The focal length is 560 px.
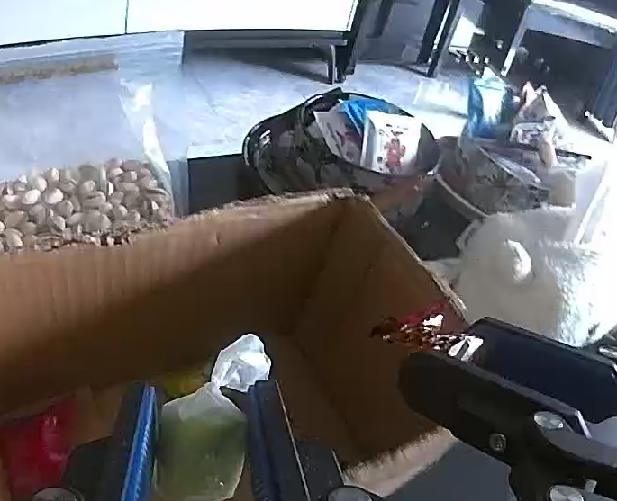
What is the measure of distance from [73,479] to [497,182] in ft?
1.85

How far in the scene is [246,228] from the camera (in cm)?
29.7

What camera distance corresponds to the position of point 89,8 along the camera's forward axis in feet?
3.75

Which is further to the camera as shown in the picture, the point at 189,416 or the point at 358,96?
the point at 358,96

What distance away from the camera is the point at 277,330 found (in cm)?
39.8

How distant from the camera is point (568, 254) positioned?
1.454 ft

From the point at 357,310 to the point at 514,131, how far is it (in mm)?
359

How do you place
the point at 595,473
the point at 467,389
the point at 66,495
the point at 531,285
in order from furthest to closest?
the point at 531,285 → the point at 467,389 → the point at 595,473 → the point at 66,495

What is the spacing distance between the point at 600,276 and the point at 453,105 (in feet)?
4.91

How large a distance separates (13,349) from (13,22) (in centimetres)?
111.5

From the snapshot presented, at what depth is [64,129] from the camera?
38.0 centimetres

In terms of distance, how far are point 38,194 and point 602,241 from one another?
0.51 metres

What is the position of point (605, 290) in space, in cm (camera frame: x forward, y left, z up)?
(45.3, -27.4, -3.5)

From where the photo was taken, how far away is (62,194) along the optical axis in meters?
0.43

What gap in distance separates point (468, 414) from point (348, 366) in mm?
241

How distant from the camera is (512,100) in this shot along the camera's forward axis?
2.006 ft

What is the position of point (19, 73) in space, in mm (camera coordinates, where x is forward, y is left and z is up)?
(332, 196, 126)

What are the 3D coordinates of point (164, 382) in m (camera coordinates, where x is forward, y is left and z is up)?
(0.357, 0.096, -0.090)

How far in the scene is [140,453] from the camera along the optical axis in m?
0.09

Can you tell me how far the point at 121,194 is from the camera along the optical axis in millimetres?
452

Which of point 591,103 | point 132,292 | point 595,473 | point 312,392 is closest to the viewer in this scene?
point 595,473

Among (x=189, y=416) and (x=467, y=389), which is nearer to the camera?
(x=189, y=416)

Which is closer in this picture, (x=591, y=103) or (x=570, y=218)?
(x=570, y=218)
